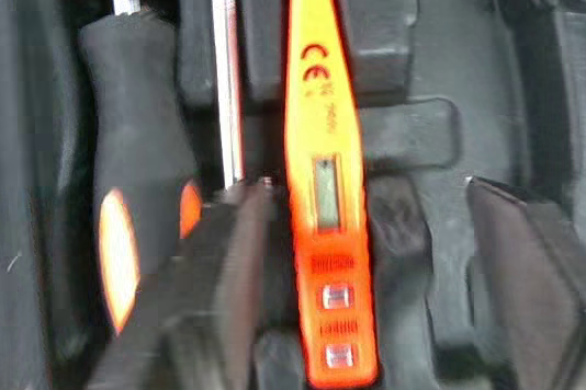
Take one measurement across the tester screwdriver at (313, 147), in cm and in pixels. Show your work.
Real size ≈ 1.8 cm
Endpoints: (286, 150), (361, 144)
Size in pixels = sqrt((361 - 286)^2 + (150 - 144)^2) = 75 px
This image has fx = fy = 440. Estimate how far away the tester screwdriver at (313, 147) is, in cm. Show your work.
Distance from the camera = focal length * real size / size in pixels = 440 * 1.8 / 75 = 10.6 cm
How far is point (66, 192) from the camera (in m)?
0.094
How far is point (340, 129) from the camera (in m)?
0.102
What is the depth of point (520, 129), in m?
0.125
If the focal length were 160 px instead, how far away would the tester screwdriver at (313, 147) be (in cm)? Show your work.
Distance from the camera = focal length * real size / size in pixels = 160 * 1.8 / 75 = 3.8 cm
